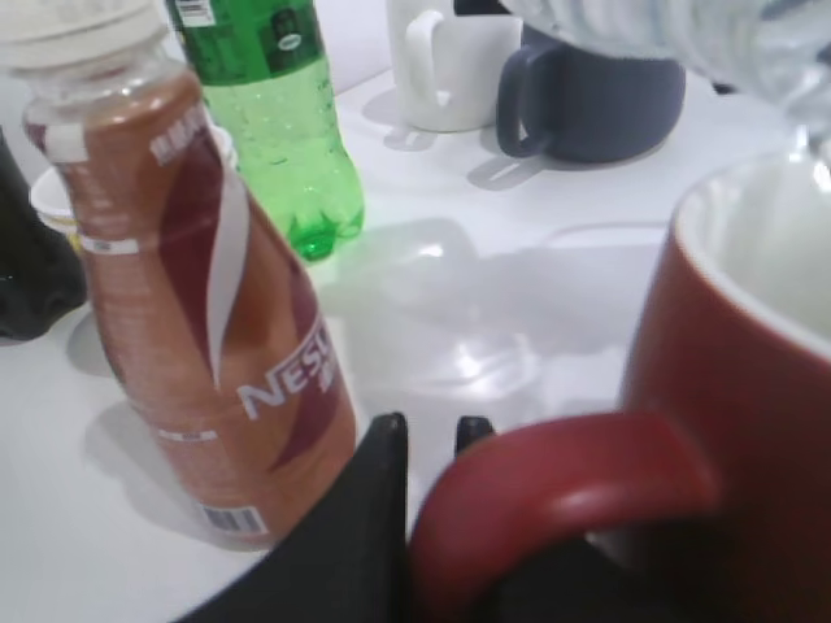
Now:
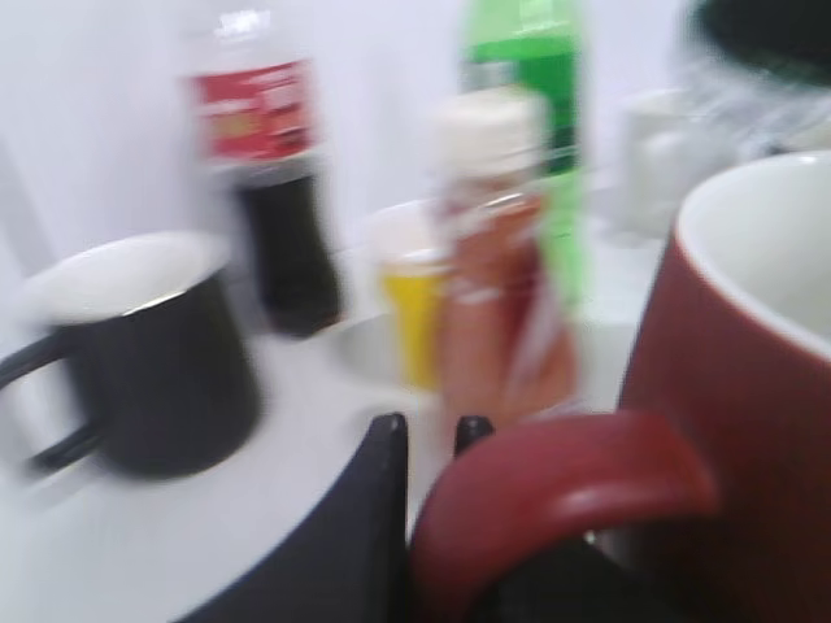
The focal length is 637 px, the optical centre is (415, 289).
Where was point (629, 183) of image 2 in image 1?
[403, 78]
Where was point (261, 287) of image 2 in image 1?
out of view
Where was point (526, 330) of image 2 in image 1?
[217, 282]
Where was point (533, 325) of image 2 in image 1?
[225, 273]
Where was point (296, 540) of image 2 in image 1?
on the gripper
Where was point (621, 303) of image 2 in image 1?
[411, 213]
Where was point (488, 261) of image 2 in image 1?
[126, 197]
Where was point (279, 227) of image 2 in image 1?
out of view
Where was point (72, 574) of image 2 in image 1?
out of view
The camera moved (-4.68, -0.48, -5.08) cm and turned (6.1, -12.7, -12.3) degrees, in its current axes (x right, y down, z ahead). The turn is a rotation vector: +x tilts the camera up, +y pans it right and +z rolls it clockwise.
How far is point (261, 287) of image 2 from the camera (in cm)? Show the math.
Same point in image 1: out of view, so can't triangulate
Depth by eye ≈ 36.9 cm
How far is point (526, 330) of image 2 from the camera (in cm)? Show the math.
Same point in image 1: (217, 282)
Lens distortion: small
Corrected for the turn = (217, 282) rotated by (-6.1, 12.7, 12.3) degrees = (362, 323)
Disparity in x = 362 - 526 = -164 px
Pixels from centre = 362 - 415 = -53 px
Depth = (focal length * move right - pixels from centre * move ahead) / disparity = (637 * (-4.68) - (-53) * (-5.08)) / (-164) = (-2981.16 - 269.24) / (-164) = -3250.4 / (-164) = 19.8 cm
